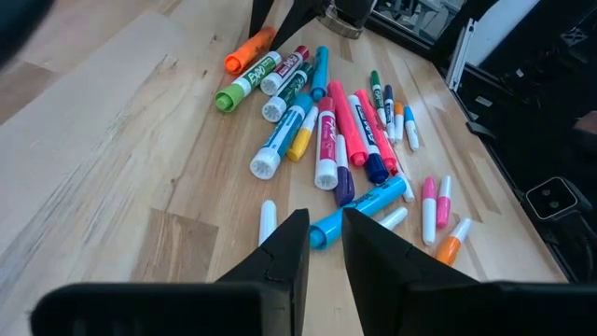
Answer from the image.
In the camera view, is neither 'the gripper is right of the green marker at (230,94)' nor 'the green marker at (230,94) is left of the gripper' false?
yes
Rotate the picture so its right edge becomes the top. Is the green marker at (230,94) now below or above the light-blue marker at (374,201)?
below
After turning the picture upside down, would the light-blue marker at (374,201) end up nearer the bottom edge than the light blue marker at (320,77)?
no
Suppose the wrist-camera picture is spun 180 degrees. Of the green marker at (230,94) or the light-blue marker at (374,201), which ends up closer to the image's top?
the light-blue marker
